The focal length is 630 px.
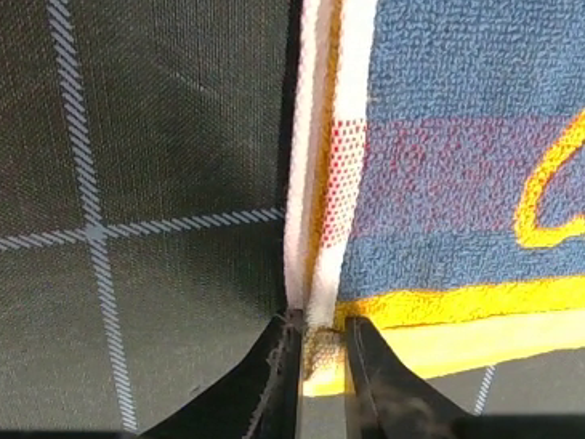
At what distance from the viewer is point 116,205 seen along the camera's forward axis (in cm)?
12.6

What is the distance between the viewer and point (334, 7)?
0.113 m

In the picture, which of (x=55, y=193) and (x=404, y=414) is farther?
(x=55, y=193)

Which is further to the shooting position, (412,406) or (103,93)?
(103,93)

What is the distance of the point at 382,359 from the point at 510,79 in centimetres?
6.3

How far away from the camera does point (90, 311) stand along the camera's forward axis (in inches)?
5.39

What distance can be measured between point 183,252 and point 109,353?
3.1cm

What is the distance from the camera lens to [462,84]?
0.411 ft

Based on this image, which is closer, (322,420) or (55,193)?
(55,193)

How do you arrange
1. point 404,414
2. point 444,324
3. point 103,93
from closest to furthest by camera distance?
point 404,414 → point 103,93 → point 444,324

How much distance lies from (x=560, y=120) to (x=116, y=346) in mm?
111

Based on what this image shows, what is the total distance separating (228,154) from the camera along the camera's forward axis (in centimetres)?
12.6

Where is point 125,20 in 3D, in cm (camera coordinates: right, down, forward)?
(-2.7, -3.3, 10.8)

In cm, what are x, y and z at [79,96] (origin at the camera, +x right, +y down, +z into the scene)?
(-3.7, -2.1, 11.3)

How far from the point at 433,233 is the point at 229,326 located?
5.3cm

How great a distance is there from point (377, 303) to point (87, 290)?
2.60 inches

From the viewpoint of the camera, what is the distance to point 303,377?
0.527ft

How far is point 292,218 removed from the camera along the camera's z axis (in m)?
0.136

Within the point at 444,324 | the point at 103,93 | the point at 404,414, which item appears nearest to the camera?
the point at 404,414

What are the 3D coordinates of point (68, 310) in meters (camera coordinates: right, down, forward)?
(-0.047, 0.019, 0.135)

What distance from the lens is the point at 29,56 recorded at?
107 millimetres

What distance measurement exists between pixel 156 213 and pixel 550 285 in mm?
104

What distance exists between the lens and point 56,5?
0.343ft
